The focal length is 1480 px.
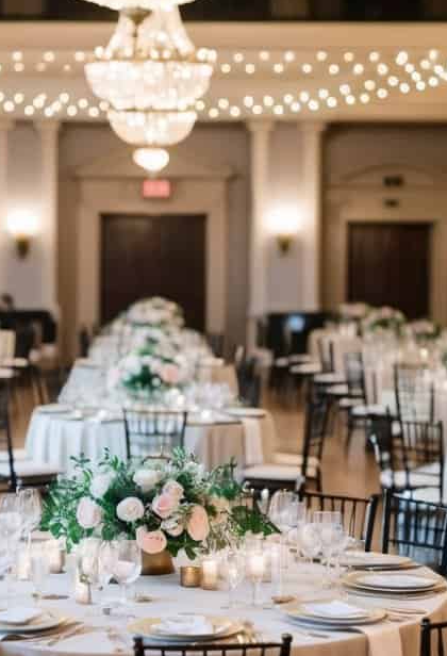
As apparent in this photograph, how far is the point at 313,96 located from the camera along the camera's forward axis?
67.2 feet

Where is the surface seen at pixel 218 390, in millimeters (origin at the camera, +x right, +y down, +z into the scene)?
(-33, 427, 10131)

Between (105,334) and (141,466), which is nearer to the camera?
(141,466)

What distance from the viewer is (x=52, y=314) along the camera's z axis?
2088cm

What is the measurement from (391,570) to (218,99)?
16.0 metres

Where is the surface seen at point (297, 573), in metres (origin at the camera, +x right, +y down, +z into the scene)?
(0.25, 0.81, 4.92)

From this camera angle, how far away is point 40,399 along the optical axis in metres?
11.6

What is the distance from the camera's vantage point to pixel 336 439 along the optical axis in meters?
14.6

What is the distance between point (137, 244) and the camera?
2232cm

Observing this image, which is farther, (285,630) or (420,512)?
(420,512)

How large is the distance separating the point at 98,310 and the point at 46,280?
160 cm

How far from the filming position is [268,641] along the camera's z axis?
159 inches

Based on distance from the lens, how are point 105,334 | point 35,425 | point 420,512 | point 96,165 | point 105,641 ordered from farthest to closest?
point 96,165, point 105,334, point 35,425, point 420,512, point 105,641

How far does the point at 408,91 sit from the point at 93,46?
4.29 metres

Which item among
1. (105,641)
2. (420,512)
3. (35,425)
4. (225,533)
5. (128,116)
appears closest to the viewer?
(105,641)

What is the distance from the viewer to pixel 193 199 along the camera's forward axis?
2203cm

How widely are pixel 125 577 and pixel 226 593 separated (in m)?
0.40

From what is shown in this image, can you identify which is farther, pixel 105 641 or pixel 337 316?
pixel 337 316

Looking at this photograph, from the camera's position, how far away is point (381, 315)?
1787 centimetres

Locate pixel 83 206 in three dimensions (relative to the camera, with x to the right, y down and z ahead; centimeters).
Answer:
(-209, -182, 2199)

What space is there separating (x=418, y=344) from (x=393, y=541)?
1010cm

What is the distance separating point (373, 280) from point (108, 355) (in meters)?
9.31

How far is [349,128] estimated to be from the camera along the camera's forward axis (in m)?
21.8
